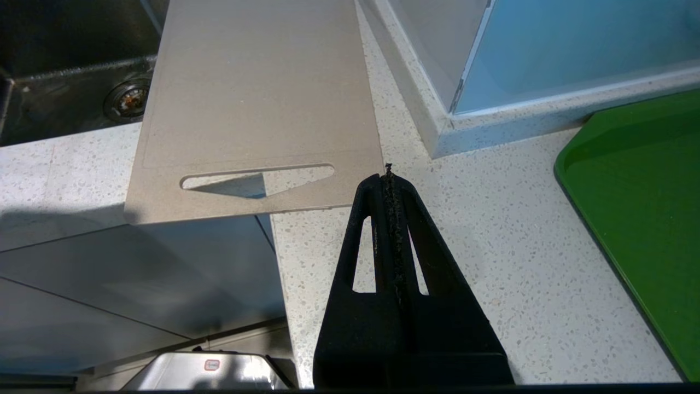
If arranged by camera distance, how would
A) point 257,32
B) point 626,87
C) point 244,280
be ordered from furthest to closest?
1. point 244,280
2. point 257,32
3. point 626,87

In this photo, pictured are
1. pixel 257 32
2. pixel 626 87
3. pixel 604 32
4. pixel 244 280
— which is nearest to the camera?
pixel 604 32

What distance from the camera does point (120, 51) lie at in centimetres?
71.5

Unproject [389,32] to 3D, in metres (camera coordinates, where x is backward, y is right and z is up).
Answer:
(-0.393, 0.041, 0.185)

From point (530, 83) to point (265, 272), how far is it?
51.0 centimetres

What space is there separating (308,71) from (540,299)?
1.114 feet

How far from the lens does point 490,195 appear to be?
34.7 cm

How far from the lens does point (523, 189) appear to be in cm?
35.1

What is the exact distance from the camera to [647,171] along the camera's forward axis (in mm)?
362

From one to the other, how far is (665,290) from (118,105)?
0.87 meters

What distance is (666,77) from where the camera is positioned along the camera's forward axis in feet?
1.21

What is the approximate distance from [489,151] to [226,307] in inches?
25.70

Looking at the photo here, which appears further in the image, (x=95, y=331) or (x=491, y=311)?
(x=95, y=331)

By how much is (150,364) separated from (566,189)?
0.95 meters

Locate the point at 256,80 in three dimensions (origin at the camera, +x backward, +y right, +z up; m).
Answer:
(-0.413, -0.111, 0.138)

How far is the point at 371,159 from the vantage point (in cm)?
36.3

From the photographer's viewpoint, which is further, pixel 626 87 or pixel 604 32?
pixel 626 87

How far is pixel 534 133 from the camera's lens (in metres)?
0.37

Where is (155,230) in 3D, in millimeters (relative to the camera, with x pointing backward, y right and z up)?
(-419, -234, -37)

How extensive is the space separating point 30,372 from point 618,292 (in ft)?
3.97

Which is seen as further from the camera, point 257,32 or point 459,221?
point 257,32

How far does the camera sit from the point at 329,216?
13.23 inches

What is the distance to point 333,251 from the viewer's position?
0.32 m
